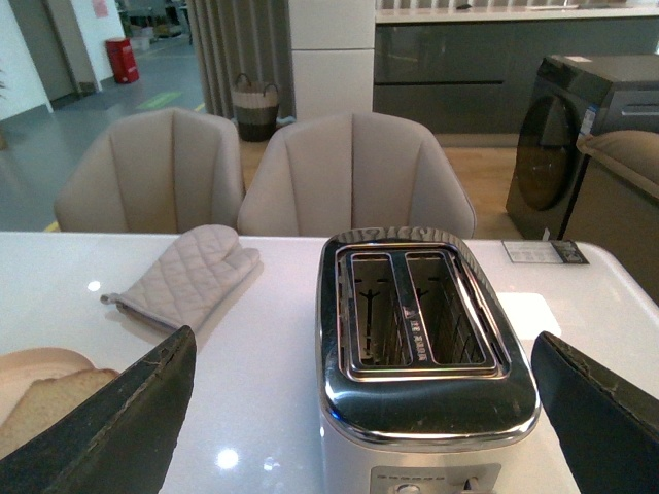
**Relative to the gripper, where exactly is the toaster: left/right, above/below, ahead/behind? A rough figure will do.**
right 6 centimeters; down 15 centimeters; forward 11 centimeters

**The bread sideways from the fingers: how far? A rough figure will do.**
left 29 centimeters

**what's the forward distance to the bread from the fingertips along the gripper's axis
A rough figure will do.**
roughly 20 centimeters

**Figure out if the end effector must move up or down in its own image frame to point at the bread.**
down

